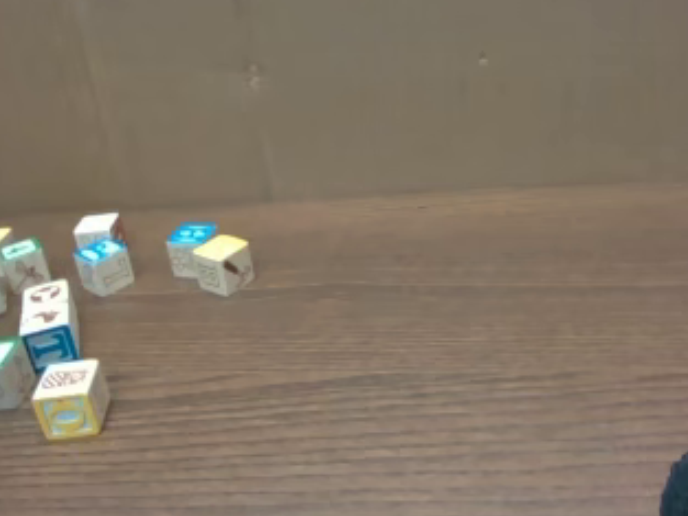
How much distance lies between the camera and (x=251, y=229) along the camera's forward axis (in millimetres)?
603

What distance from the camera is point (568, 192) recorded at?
23.61 inches

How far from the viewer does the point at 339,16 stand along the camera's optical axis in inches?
22.25

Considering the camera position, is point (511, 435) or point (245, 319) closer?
point (511, 435)

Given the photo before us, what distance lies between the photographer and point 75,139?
25.73 inches

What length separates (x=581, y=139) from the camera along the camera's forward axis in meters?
0.589

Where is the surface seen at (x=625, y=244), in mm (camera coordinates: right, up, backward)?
(199, 10, -511)

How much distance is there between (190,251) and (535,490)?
0.293m

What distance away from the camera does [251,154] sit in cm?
63.5

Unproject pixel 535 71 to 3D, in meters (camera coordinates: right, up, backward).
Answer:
(0.152, 0.150, -0.567)

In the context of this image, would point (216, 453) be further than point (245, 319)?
No

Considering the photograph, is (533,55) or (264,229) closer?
(533,55)

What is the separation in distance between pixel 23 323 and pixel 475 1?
40.2 cm

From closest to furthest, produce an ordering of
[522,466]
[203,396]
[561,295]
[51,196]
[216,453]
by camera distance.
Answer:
[522,466]
[216,453]
[203,396]
[561,295]
[51,196]

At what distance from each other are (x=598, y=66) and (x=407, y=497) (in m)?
0.385

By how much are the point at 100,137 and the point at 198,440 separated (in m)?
0.371

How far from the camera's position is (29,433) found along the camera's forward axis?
15.74 inches

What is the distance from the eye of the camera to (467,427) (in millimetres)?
366

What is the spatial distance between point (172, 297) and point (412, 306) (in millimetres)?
174

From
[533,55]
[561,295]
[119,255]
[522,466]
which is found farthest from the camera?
[533,55]

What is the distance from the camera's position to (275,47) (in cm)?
58.5

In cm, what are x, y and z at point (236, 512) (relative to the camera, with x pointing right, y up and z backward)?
(-5.0, -11.8, -33.5)

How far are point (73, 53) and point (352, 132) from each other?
256mm
